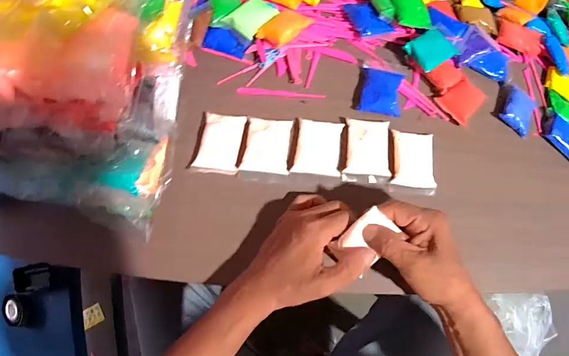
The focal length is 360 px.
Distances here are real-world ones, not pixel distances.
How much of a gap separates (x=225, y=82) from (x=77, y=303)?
50.9 cm

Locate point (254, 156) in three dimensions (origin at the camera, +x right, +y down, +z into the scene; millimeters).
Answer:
(-34, -24, 401)

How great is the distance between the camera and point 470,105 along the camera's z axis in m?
0.405

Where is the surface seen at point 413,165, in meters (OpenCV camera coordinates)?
(0.146, -0.015, 0.392)

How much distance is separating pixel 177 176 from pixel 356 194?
0.664ft

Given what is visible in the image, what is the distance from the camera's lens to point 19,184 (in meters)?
0.300

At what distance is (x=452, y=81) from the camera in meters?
0.413

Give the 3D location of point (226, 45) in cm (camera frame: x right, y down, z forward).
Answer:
(-7.8, -17.3, 44.4)

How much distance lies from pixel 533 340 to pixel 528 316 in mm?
63

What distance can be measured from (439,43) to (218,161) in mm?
312

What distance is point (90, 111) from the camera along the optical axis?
0.209 m

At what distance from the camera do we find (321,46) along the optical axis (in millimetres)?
445

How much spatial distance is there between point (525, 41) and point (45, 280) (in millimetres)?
914

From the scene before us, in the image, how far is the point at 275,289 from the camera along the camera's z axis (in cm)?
31.2

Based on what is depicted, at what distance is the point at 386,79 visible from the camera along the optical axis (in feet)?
1.370

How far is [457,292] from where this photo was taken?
0.936ft

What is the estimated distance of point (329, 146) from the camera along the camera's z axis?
0.403 m

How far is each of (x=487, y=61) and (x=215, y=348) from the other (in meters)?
0.493
